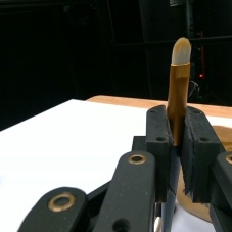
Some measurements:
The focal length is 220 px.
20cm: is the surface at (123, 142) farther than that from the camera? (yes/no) Yes.
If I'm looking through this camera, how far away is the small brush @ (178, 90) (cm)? 9.0cm.
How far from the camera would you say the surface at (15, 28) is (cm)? 126.1cm.
